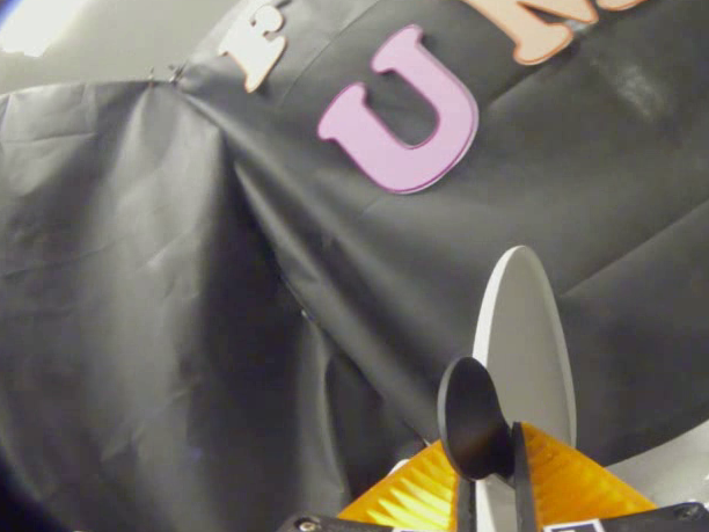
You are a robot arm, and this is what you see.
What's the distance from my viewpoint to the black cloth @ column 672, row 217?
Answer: About 16.2 inches.
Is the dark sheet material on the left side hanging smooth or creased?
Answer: It is creased, with folds running down it.
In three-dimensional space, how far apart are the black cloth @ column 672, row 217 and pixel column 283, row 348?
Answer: 26.7 inches
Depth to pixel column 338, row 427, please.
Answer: Approximately 20.3 inches.
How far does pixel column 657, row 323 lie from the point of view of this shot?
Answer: Its depth is about 18.1 inches.
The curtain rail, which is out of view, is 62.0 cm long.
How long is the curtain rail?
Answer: 62.0 cm
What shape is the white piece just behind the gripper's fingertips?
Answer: A long oval
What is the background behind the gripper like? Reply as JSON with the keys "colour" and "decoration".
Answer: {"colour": "black", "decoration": "large colourful letters"}
